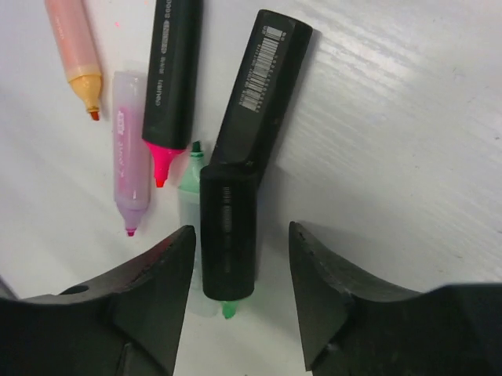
nearest to the jaws — the pastel purple pen @ column 129, row 164 or the pastel orange pen @ column 75, row 47?
A. the pastel purple pen
B. the pastel orange pen
-> A
nearest to the jaws — the black barcoded barrel @ column 263, row 86 or the mint pen @ column 188, row 184?
A. the black barcoded barrel
B. the mint pen
-> B
